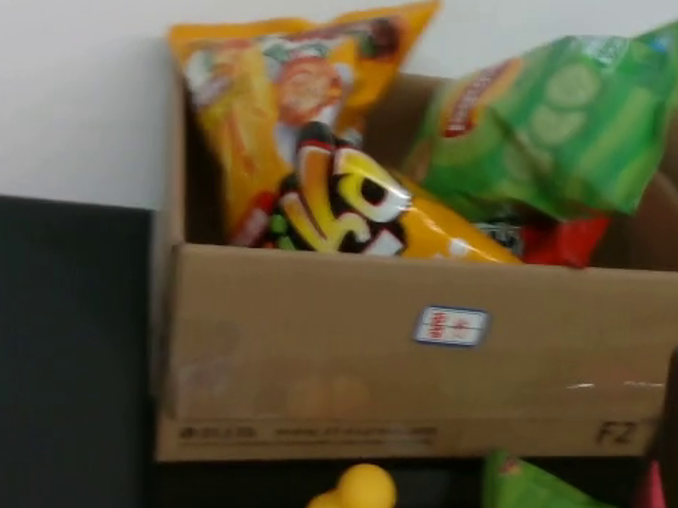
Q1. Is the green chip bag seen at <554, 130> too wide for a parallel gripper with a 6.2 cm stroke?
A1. Yep.

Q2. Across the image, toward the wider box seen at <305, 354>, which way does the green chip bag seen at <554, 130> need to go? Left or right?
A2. Left.

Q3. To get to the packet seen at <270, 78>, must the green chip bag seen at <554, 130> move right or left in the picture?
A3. Left.

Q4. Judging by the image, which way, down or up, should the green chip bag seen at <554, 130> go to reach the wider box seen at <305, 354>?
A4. Down.

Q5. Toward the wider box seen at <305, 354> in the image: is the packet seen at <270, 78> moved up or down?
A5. Down.

